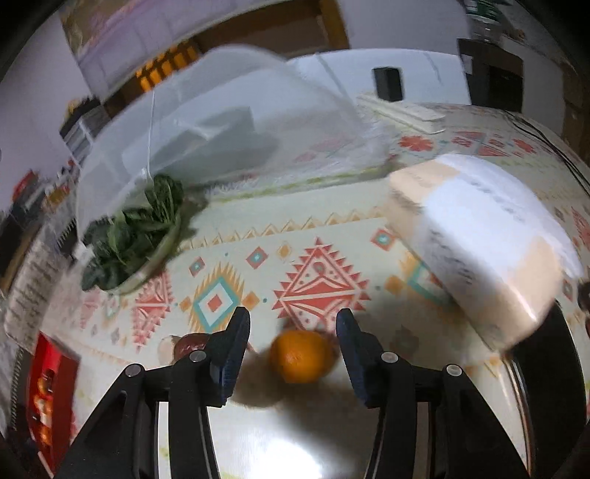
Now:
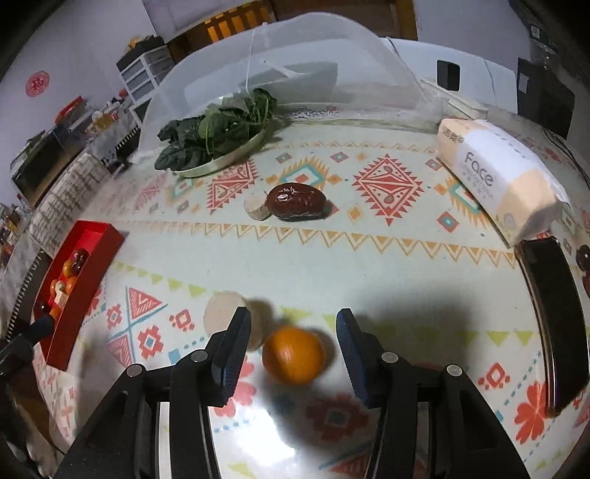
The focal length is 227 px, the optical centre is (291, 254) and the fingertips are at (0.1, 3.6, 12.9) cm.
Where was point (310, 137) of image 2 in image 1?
[225, 226]
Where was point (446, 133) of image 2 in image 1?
[397, 198]
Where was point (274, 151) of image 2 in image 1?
[189, 255]
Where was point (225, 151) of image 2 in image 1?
[136, 269]
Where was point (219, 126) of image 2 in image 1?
[123, 239]
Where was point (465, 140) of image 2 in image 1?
[427, 211]
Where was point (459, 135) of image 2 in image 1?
[416, 201]
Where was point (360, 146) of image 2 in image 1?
[282, 232]
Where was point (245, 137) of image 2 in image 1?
[149, 249]
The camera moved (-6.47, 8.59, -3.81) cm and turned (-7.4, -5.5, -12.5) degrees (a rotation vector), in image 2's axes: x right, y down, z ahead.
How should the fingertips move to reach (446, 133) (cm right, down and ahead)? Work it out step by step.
Same point in image 1: (397, 198)
Lens distortion: too large to triangulate
Depth ≈ 16.5 cm
Right of the camera ≈ 15.7 cm
Down from the camera ≈ -12.3 cm
Offset = (right, down, depth) − fingertips = (15.7, -12.3, 16.5) − (0.1, 3.6, 12.9) = (15.6, -15.9, 3.6) cm
Between the fingers? no
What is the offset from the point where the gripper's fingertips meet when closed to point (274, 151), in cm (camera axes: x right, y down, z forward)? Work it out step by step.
Same point in image 1: (189, 255)
Lens distortion: too large to triangulate
Depth ≈ 28.2 cm
Right of the camera ≈ -2.2 cm
Down from the camera ≈ -13.8 cm
Offset = (right, down, depth) − fingertips = (-2.2, -13.8, 28.2) − (0.1, 3.6, 12.9) = (-2.3, -17.4, 15.3) cm
Between the fingers? no
